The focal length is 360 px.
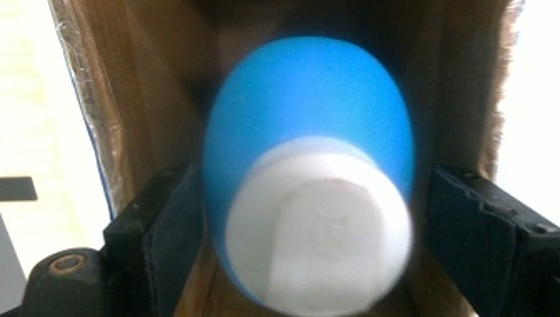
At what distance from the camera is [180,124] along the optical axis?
0.483 ft

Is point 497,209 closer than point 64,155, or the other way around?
point 497,209

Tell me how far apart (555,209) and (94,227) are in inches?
14.39

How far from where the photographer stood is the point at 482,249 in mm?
74

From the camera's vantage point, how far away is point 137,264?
0.066 meters

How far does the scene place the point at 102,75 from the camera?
0.288ft

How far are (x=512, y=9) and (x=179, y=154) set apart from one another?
11.2 centimetres

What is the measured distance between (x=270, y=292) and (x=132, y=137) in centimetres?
5.9

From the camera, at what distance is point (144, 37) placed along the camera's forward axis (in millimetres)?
115

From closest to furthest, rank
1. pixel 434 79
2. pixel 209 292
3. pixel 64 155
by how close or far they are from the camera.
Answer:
pixel 434 79 < pixel 209 292 < pixel 64 155

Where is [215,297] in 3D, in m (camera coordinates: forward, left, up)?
(0.159, 0.028, -0.061)

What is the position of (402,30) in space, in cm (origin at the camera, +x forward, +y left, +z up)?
(14.2, -4.8, 5.0)

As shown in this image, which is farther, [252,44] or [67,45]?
[252,44]

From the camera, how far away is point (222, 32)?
0.234 meters

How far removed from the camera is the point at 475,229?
75 millimetres

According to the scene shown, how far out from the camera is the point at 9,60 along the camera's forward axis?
262 mm

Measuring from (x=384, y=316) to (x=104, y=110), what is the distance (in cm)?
12.3

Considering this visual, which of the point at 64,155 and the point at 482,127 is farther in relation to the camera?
the point at 64,155

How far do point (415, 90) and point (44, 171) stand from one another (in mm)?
291

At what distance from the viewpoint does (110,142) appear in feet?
0.302

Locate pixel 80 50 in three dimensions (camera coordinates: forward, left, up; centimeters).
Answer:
(8.2, 4.6, 2.5)

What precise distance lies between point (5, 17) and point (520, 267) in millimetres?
323

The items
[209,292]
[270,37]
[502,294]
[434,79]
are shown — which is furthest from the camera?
[270,37]
